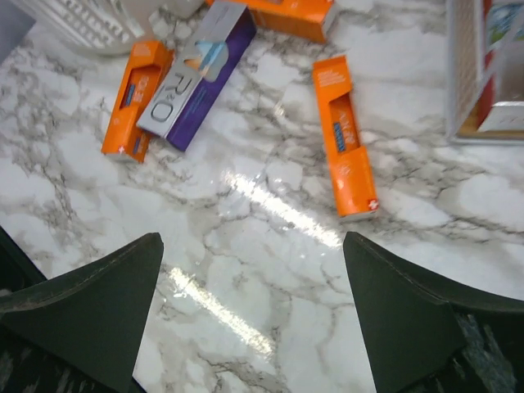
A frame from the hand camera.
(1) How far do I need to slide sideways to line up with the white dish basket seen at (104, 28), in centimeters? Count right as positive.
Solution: -19.2
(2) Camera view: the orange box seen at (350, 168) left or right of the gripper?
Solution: right
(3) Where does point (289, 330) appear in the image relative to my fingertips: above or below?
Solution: Below.
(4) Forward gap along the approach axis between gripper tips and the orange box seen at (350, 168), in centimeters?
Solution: 12.5
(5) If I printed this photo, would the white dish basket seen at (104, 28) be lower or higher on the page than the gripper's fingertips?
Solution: Higher.
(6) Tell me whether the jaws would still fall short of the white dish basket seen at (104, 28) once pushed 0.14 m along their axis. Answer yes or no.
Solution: Yes.
